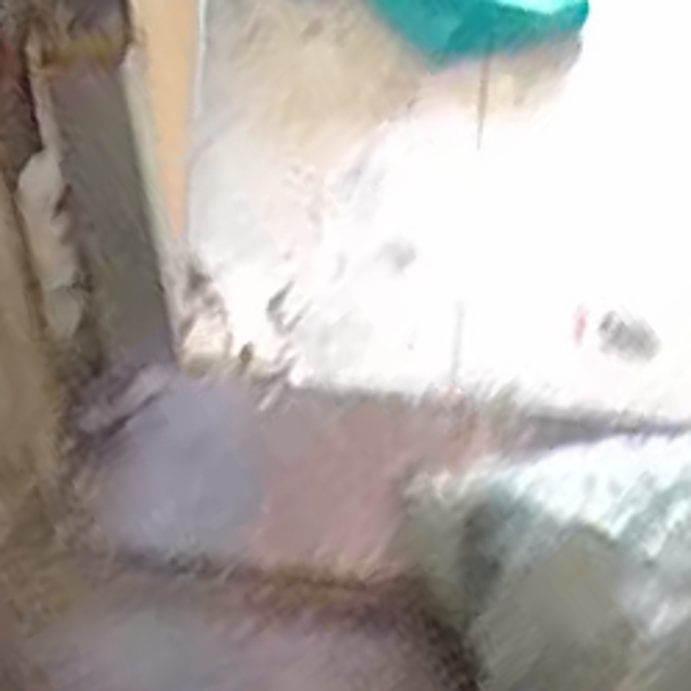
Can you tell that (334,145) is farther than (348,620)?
Yes

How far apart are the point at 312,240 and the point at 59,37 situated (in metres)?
0.29

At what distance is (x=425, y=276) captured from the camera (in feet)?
2.73

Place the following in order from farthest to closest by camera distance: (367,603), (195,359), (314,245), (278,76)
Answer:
1. (278,76)
2. (314,245)
3. (195,359)
4. (367,603)

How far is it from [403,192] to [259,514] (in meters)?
0.25

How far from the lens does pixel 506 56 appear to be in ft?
3.15

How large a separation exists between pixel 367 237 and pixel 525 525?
28.3cm

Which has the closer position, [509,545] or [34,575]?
[509,545]

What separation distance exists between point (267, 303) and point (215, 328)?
0.04 meters

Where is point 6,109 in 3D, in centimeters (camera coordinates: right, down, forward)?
(-13.0, -9.1, 60.6)

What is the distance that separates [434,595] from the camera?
2.111 ft

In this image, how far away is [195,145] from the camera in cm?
87.1

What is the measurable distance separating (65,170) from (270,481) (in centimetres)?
17.6

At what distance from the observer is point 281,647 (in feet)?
2.20

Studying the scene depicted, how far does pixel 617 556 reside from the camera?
0.58 m

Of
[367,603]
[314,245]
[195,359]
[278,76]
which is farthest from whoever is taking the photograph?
[278,76]

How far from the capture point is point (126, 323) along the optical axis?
0.71 m

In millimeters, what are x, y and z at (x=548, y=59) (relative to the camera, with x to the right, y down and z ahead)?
(127, -179, 961)

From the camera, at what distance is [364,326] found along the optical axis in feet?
2.64

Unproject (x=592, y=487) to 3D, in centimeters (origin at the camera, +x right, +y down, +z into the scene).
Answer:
(9.9, 5.6, 60.6)

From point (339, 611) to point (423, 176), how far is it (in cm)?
31.2

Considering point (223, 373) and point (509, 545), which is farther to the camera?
point (223, 373)

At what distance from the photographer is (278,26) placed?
0.96 m
